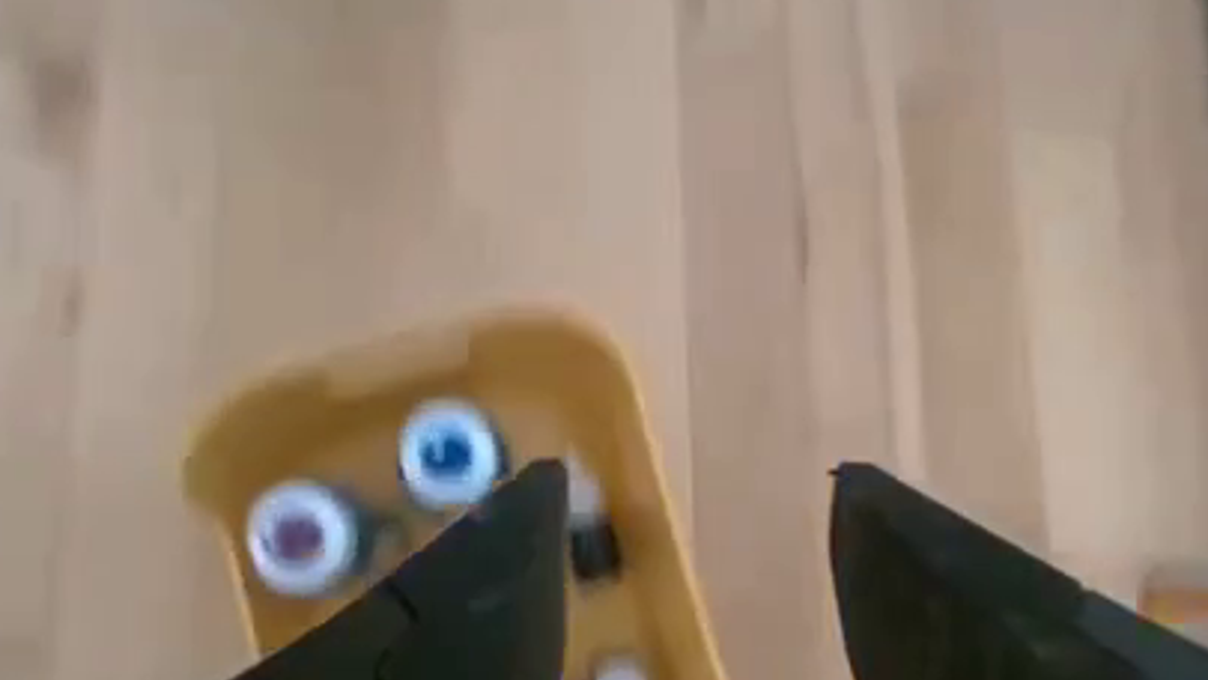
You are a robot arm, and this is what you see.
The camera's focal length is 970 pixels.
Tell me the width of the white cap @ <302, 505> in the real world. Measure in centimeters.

3.1 cm

